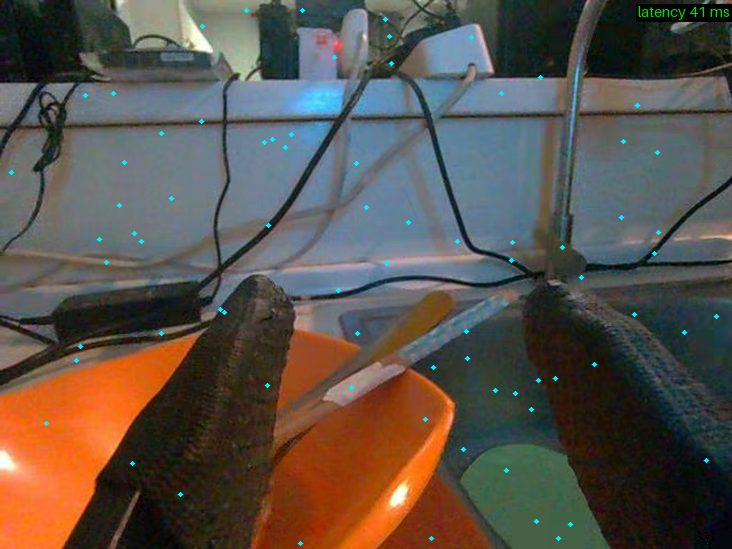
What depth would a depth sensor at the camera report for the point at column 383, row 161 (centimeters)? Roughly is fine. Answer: ~52 centimetres
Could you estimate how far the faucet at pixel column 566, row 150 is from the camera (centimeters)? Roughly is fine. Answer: ~50 centimetres
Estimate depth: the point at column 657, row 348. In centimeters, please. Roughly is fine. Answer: ~7 centimetres
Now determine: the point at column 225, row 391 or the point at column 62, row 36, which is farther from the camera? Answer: the point at column 62, row 36
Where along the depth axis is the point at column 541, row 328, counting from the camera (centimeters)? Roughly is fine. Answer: ~9 centimetres
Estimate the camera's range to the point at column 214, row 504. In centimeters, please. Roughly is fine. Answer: ~6 centimetres
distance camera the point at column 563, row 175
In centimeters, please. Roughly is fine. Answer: ~51 centimetres
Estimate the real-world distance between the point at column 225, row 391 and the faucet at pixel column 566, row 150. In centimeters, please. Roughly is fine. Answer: ~52 centimetres
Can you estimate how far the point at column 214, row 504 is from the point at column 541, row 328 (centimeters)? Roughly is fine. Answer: ~7 centimetres
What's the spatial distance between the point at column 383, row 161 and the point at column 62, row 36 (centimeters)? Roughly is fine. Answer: ~35 centimetres
